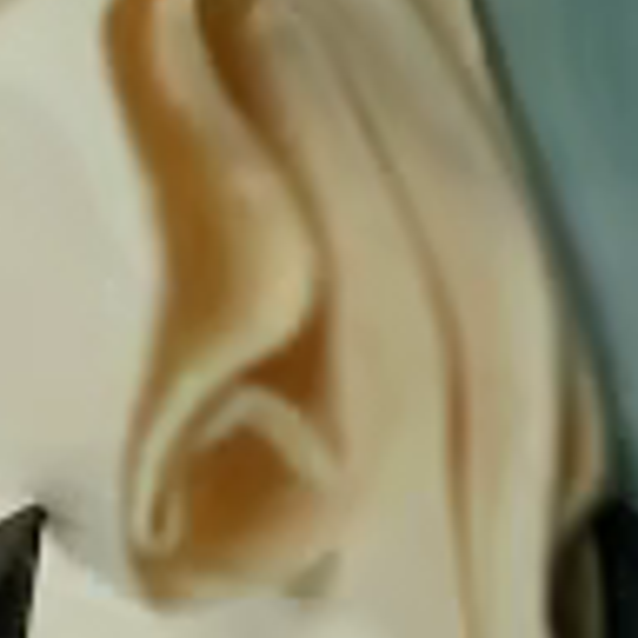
Tell me how far it is between point (415, 103) and point (548, 43). I need it in mm. No need to be exact. Answer in a sentence. Answer: The 3D distance between point (415, 103) and point (548, 43) comes to 16 mm.
How far from the camera would you say point (601, 142) is (mm)? No need to be exact. Answer in a sentence. Answer: From the viewpoint of this photo, point (601, 142) is 163 mm away.
Is it more than 300 mm from the camera to point (548, 43)? Answer: Nope.
In this picture, how far from the camera is point (475, 156) (mm)? No need to be exact. Answer in a sentence. Answer: The depth of point (475, 156) is 167 mm.
What is the depth value of point (388, 202) (mm)? No need to be exact. Answer in a sentence. Answer: The distance between the lens and point (388, 202) is 170 mm.
